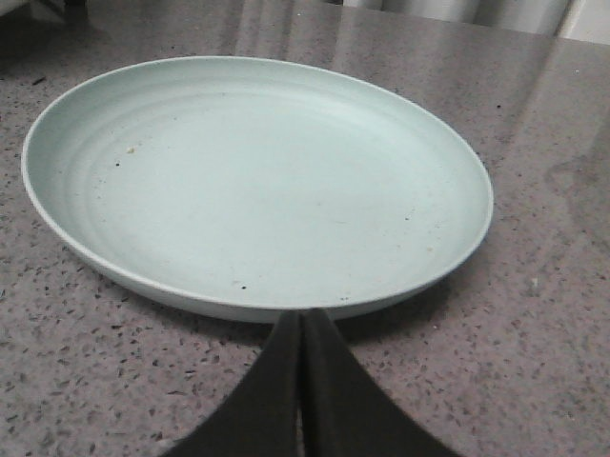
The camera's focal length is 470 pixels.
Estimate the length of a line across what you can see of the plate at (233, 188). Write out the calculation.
Real size ≈ 18.3 cm
Edge pixels: (22, 166), (490, 213)
Size in pixels = √((490 − 22)² + (213 − 166)²) = 470 px
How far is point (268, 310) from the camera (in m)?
0.141
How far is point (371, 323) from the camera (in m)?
0.174
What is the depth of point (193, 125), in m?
0.264
